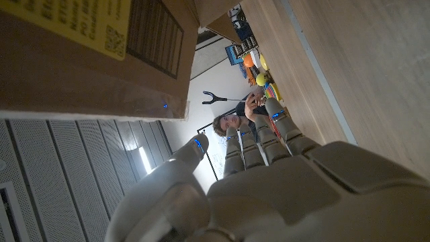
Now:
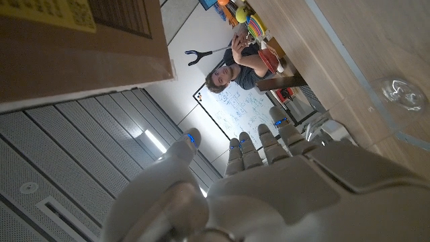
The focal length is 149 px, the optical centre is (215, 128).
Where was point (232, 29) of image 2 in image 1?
[250, 87]
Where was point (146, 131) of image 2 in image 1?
[141, 148]
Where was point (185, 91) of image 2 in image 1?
[191, 125]
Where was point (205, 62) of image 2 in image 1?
[218, 106]
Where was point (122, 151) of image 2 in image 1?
[109, 160]
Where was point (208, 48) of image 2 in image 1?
[224, 95]
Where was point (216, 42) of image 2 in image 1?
[233, 93]
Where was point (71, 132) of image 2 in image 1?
[69, 123]
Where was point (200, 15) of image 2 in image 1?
[225, 67]
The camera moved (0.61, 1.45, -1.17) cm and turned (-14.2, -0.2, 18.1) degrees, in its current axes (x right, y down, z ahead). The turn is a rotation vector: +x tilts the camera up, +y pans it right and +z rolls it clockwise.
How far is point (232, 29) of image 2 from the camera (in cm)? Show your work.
Same point in image 1: (250, 87)
Lens distortion: small, but non-square pixels can throw off triangulation
Depth ≈ 198.3 cm
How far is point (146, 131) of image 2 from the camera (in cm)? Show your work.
Same point in image 1: (141, 148)
Lens distortion: small
Corrected for the turn = (141, 148) rotated by (14.2, 0.2, -18.1) degrees = (147, 133)
Disparity in y = 133 - 131 = 2 px, too small to triangulate
Depth ≈ 188.9 cm
